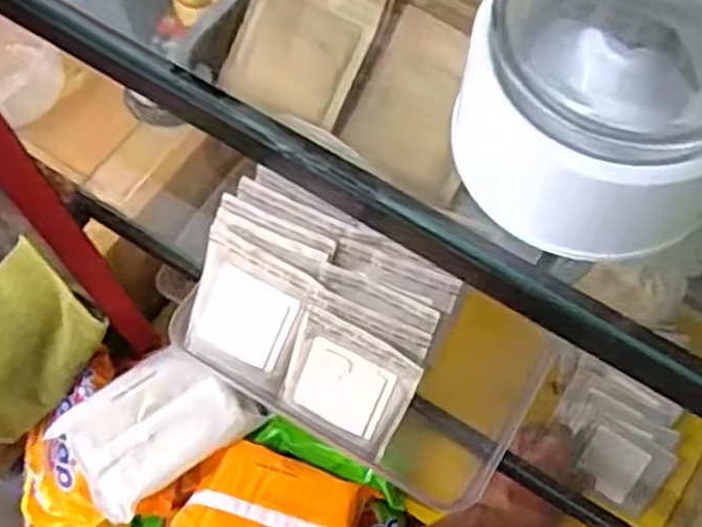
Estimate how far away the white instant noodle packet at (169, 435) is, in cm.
62.5
